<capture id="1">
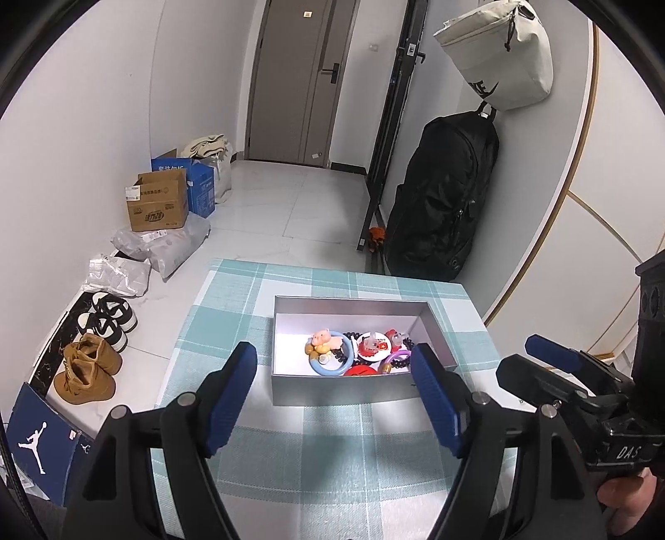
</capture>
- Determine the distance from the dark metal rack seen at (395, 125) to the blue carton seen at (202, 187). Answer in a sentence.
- The straight-line distance between the dark metal rack seen at (395, 125) and the blue carton seen at (202, 187) is 38.3 in.
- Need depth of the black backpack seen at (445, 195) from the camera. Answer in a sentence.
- The camera sees the black backpack seen at (445, 195) at a depth of 18.2 in.
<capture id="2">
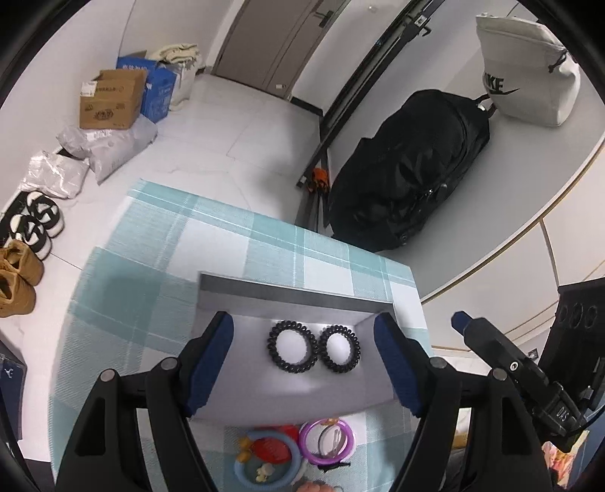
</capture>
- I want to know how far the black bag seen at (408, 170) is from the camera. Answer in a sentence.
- The black bag seen at (408, 170) has a depth from the camera of 15.0 in.
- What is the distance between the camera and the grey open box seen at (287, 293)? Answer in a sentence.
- The distance from the camera to the grey open box seen at (287, 293) is 7.0 in.
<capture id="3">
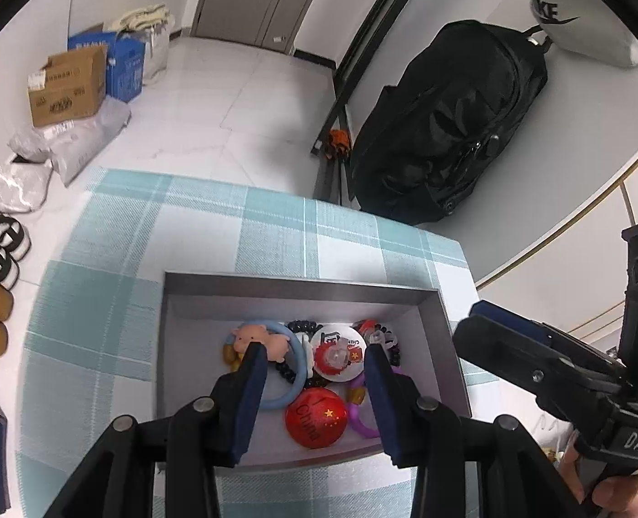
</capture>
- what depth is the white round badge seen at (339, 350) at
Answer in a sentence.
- From the viewpoint of this photo, the white round badge seen at (339, 350) is 7.2 in away.
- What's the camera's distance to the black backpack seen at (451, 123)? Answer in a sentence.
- From the lens, the black backpack seen at (451, 123) is about 13.3 in away.
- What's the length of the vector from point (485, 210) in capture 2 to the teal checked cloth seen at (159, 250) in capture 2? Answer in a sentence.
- The straight-line distance between point (485, 210) in capture 2 and the teal checked cloth seen at (159, 250) in capture 2 is 20.3 in.
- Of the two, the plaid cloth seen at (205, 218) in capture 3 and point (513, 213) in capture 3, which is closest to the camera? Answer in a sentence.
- Between the plaid cloth seen at (205, 218) in capture 3 and point (513, 213) in capture 3, the lens is nearest to the plaid cloth seen at (205, 218) in capture 3.
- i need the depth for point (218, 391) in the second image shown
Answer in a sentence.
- The estimated depth of point (218, 391) in the second image shown from the camera is 6.1 in.
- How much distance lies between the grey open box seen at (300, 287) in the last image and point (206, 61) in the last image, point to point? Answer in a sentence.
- The grey open box seen at (300, 287) in the last image and point (206, 61) in the last image are 72.6 in apart.
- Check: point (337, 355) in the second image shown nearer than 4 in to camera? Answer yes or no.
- No
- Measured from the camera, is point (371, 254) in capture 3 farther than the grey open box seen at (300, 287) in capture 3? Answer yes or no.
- Yes
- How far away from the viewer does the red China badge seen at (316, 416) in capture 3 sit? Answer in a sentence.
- The red China badge seen at (316, 416) in capture 3 is at a depth of 6.2 in.
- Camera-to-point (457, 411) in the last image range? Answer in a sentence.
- Along the camera's viewing axis, point (457, 411) in the last image is 5.9 in out.
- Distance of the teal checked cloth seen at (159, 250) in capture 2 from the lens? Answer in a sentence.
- Measured from the camera, the teal checked cloth seen at (159, 250) in capture 2 is 7.8 in away.
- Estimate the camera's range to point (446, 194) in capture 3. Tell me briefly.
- The depth of point (446, 194) in capture 3 is 16.3 in.
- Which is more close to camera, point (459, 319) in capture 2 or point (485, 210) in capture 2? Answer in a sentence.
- Point (459, 319) in capture 2 and point (485, 210) in capture 2 differ in depth, and the closer of them is point (459, 319) in capture 2.
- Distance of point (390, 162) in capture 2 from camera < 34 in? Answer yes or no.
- Yes
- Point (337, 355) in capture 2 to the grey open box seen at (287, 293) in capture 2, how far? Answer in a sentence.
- The direct distance between point (337, 355) in capture 2 and the grey open box seen at (287, 293) in capture 2 works out to 3.9 in.
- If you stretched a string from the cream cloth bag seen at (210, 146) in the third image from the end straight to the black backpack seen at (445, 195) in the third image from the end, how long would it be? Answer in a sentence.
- The segment joining the cream cloth bag seen at (210, 146) in the third image from the end and the black backpack seen at (445, 195) in the third image from the end has a length of 49.3 in.
